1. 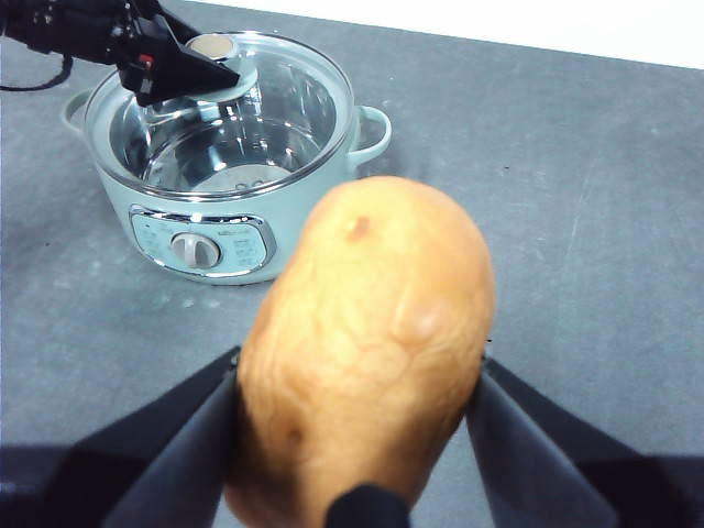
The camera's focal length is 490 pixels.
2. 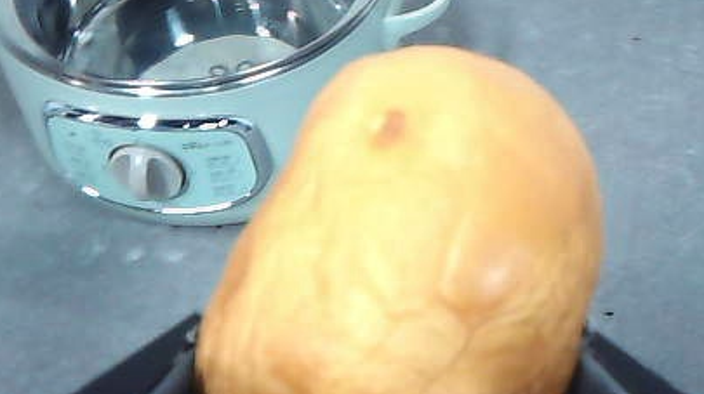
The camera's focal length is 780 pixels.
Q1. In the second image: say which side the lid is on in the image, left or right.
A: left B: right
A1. A

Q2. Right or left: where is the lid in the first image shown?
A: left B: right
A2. A

